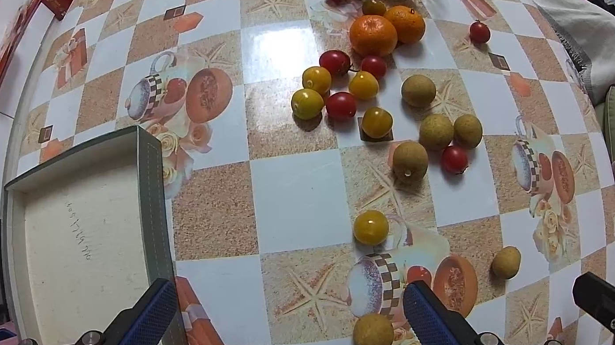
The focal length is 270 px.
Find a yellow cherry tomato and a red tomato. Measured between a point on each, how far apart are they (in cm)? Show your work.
Yellow cherry tomato: pixel (370, 229), depth ≈ 16.2 cm
Red tomato: pixel (341, 105), depth ≈ 17.6 cm
Difference across the image ≈ 8.4 cm
Depth difference = 17.6 - 16.2 = 1.4 cm
Distance = √(difference across the image² + depth difference²) = √(8.4² + 1.4²) = 8.5 cm
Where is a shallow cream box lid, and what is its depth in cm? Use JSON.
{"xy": [83, 221], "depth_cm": 19.0}
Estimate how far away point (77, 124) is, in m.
0.214
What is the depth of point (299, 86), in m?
0.197
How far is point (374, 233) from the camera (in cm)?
16.2
